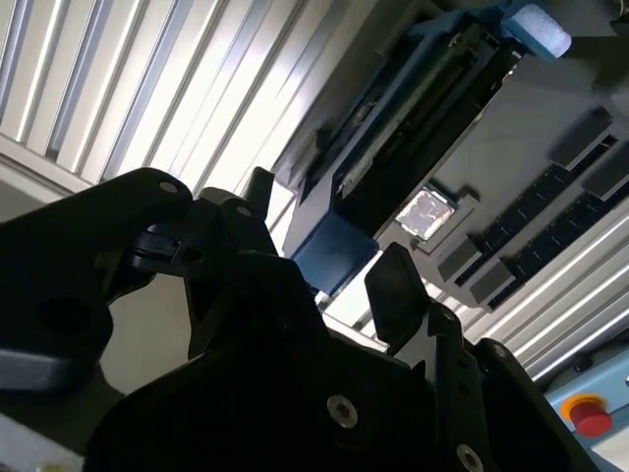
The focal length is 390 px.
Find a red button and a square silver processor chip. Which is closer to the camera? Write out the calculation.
Red button: at (591, 418), depth ≈ 32.5 cm
Square silver processor chip: at (427, 211), depth ≈ 27.1 cm
Comparison: 27.1 < 32.5
Answer: square silver processor chip
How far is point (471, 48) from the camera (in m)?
0.103
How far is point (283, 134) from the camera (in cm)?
26.6
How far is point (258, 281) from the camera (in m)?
0.084
